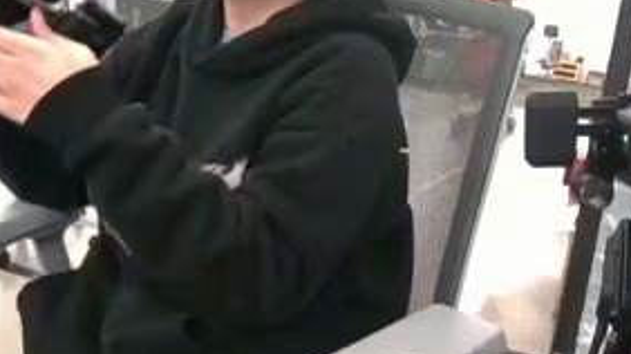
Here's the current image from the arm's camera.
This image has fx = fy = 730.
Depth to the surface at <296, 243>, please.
0.51 meters.
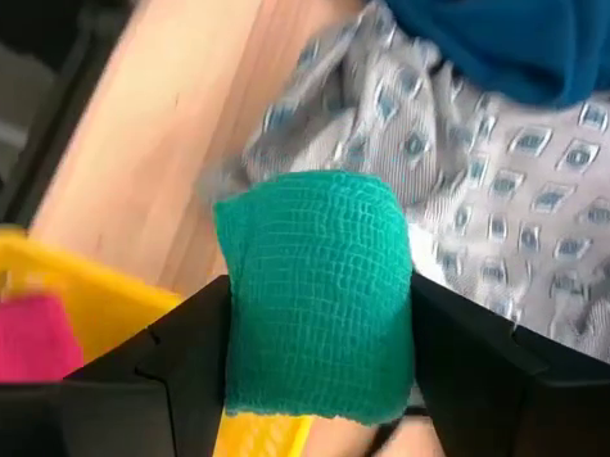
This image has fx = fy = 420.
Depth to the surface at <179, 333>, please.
0.07 meters.
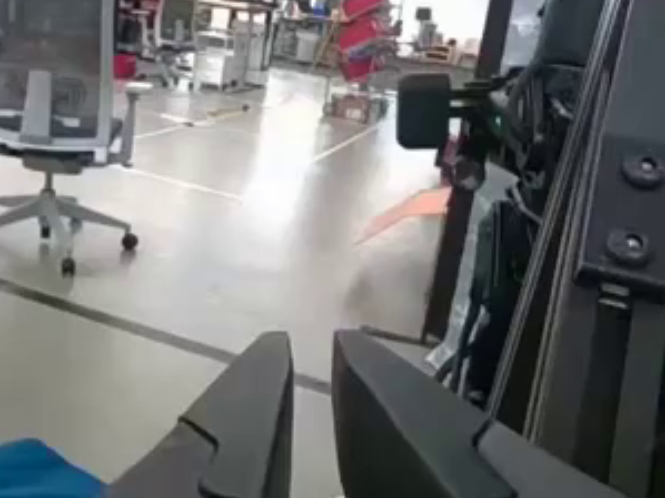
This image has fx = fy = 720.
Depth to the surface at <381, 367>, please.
0.09 meters.
